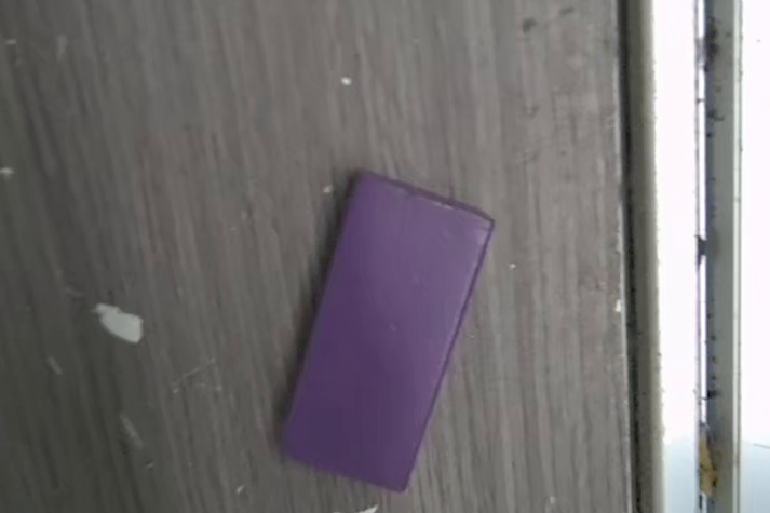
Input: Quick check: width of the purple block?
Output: 29 millimetres.
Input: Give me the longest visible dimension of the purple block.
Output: 60 millimetres.
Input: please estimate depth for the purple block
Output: 148 millimetres.
